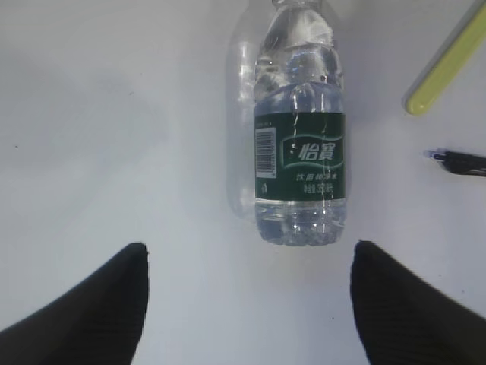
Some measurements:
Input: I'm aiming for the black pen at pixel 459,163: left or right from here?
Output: right
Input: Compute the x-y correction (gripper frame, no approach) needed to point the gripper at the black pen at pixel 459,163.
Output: right 15.9 centimetres and down 2.4 centimetres
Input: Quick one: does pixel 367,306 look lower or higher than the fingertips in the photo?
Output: lower
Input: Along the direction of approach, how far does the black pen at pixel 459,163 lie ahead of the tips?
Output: approx. 16.5 centimetres
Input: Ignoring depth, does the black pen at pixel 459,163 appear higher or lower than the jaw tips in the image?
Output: higher
